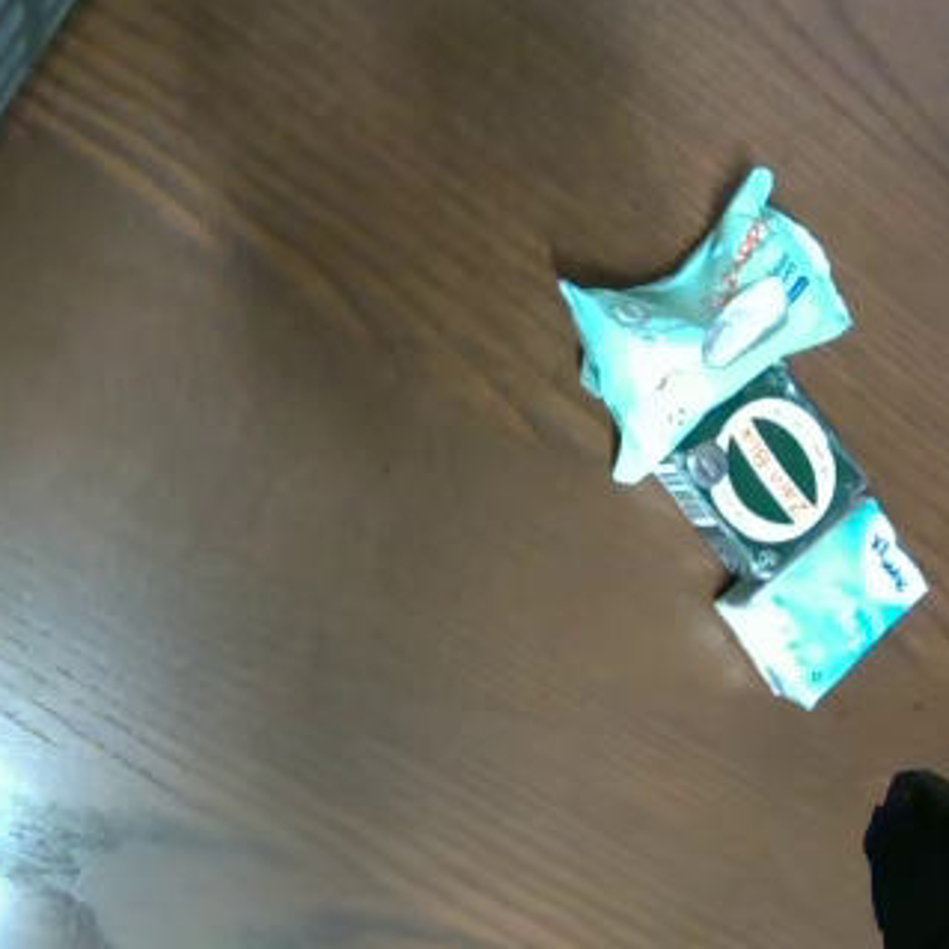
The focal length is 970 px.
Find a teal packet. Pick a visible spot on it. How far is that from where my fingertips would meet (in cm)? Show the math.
Where the fingertips would meet: at (388, 829), depth ≈ 9.5 cm
Teal packet: at (691, 334), depth ≈ 35.2 cm
Ahead = object depth − fingertip depth = 35.2 − 9.5 = 25.7 cm
Right of the fingertips ≈ 10.8 cm
Down from the fingertips ≈ -9.0 cm
Straight-line distance = √(ahead² + right² + down²) = √(25.7² + 10.8² + (-9.0)²) = 29.3 cm
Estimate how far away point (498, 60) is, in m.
0.38
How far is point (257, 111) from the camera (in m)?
0.35
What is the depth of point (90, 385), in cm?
33.9
